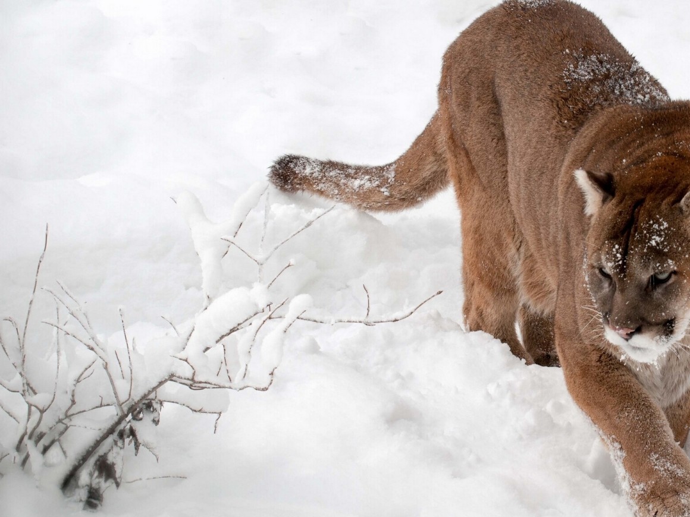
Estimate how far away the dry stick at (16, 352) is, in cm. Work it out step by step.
Edge pixels: (15, 321), (15, 392)
Actual size ≈ 21.2 cm
Size in pixels = 392 - 321 = 71 px
Focal length ≈ 1570 px
Distance = focal length · actual size / size in pixels = 1570 · 21.2 / 71 = 468.8 cm
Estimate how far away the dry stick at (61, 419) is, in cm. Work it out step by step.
Edge pixels: (95, 358), (21, 467)
Actual size ≈ 39.3 cm
Size in pixels = √((95 - 21)² + (467 - 358)²) = 132 px
Distance = focal length · actual size / size in pixels = 1570 · 39.3 / 132 = 467.4 cm
